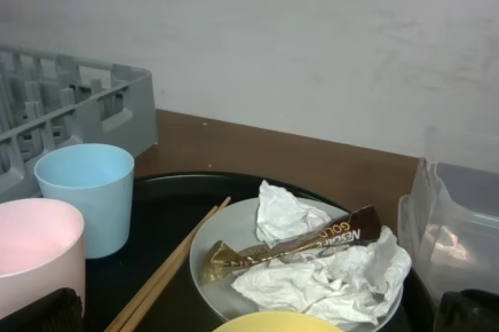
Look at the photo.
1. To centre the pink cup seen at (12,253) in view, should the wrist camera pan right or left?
Left.
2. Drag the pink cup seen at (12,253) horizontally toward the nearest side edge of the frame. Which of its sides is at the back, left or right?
Right.
